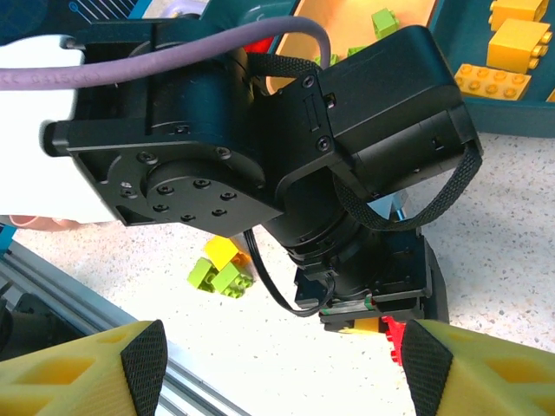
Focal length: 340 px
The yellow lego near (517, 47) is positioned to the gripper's right.
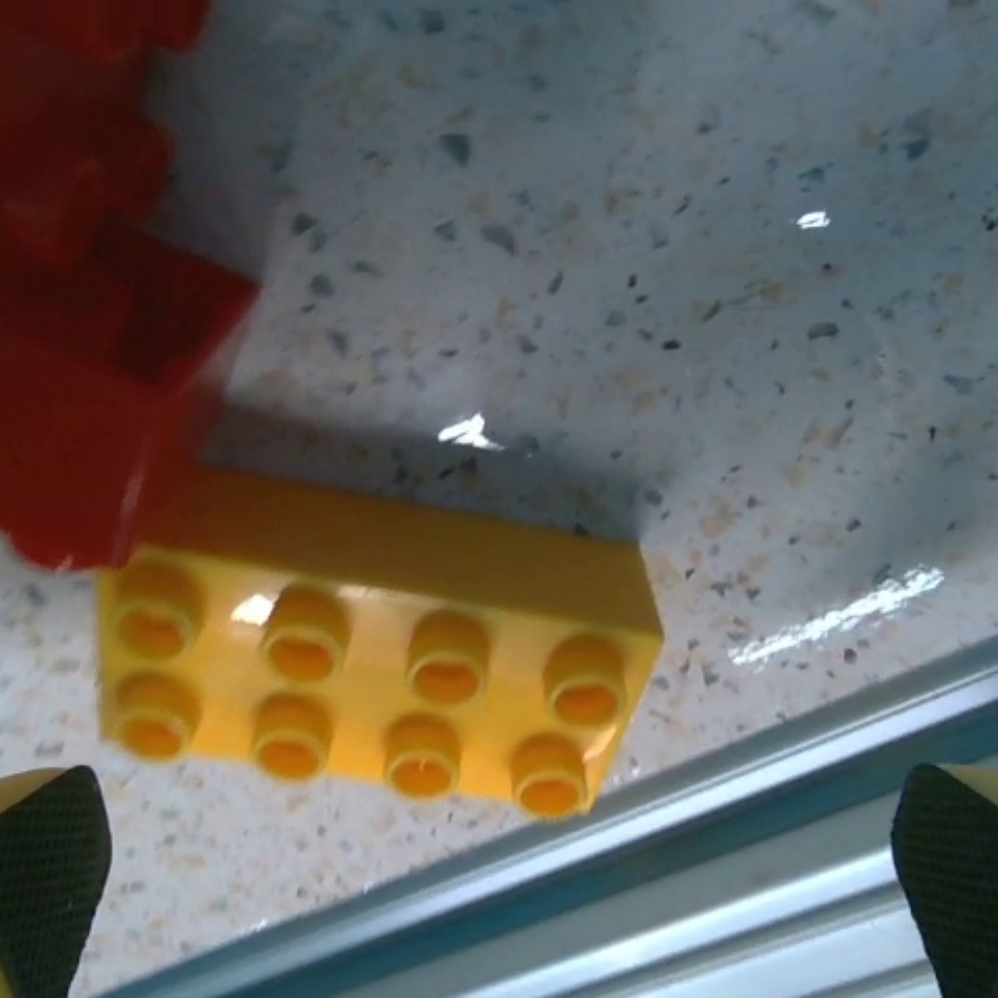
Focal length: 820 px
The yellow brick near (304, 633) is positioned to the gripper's left.
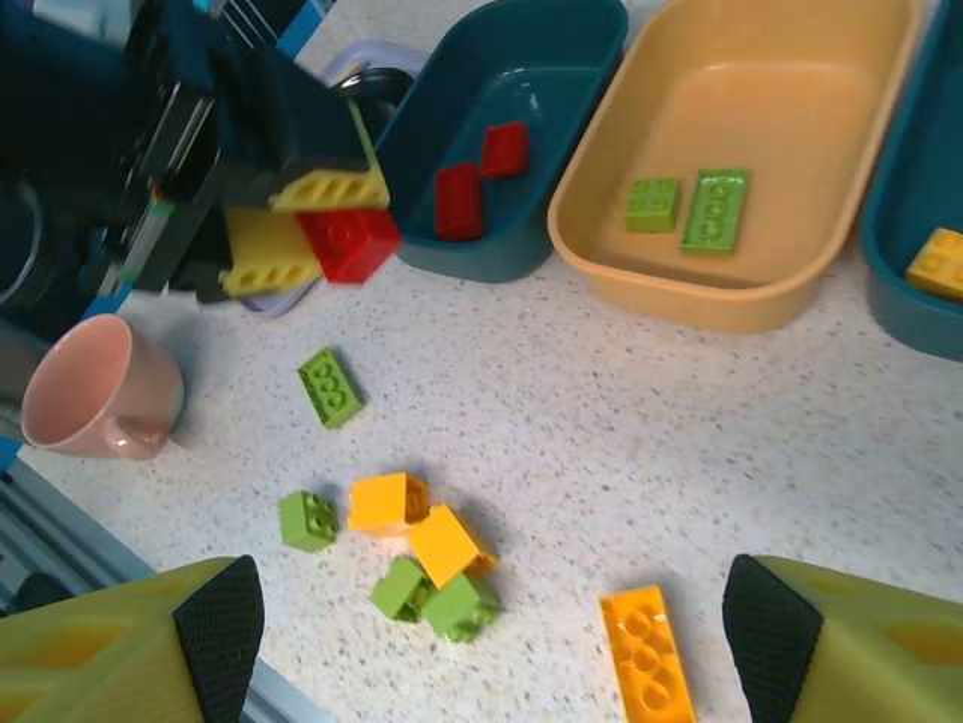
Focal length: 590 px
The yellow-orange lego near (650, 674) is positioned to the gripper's right.
